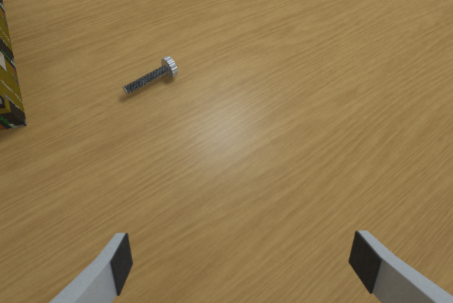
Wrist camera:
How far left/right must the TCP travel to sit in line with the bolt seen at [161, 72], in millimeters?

left: 63 millimeters

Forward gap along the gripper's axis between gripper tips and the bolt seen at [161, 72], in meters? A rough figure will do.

0.16 meters

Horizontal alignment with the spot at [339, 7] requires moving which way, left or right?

right

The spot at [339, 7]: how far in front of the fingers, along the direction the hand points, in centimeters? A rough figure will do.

29 centimeters

